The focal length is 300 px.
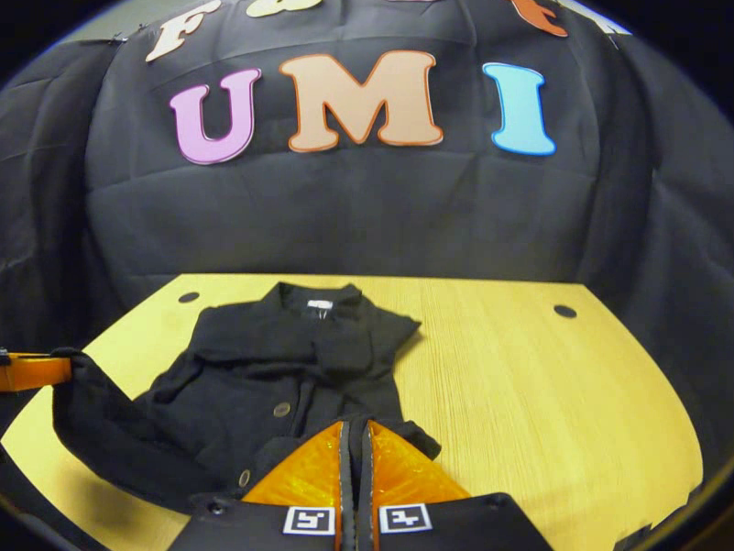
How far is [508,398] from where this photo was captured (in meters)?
0.315

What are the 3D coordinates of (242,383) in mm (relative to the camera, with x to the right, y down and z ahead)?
(-157, 151, 335)

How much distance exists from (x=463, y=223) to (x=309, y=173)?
0.374m

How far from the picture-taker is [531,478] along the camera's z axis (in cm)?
19.8

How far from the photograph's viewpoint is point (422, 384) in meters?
0.349

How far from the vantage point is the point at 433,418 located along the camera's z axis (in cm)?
29.4

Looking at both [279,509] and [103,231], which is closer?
[279,509]

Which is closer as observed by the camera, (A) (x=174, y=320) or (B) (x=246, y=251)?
(A) (x=174, y=320)

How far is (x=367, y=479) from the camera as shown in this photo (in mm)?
82

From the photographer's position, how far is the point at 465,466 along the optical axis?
22.7 cm

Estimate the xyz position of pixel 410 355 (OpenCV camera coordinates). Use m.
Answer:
(0.063, 0.125, 0.411)

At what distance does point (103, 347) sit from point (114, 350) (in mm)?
41

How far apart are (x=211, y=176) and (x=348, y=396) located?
2.288ft

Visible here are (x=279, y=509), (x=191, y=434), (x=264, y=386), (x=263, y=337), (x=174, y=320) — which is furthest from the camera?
(x=174, y=320)

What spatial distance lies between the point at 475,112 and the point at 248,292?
0.697 meters

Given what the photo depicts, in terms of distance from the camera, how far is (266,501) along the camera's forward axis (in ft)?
0.209

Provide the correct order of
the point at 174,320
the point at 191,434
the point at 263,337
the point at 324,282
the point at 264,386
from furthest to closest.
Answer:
1. the point at 324,282
2. the point at 174,320
3. the point at 263,337
4. the point at 264,386
5. the point at 191,434

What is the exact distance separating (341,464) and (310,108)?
736 millimetres

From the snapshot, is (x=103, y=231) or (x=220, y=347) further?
(x=103, y=231)

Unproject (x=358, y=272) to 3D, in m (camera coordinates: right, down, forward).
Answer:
(-0.019, -0.009, 0.747)

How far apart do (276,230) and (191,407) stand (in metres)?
0.535

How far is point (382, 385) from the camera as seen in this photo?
331 mm

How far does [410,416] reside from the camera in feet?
0.976
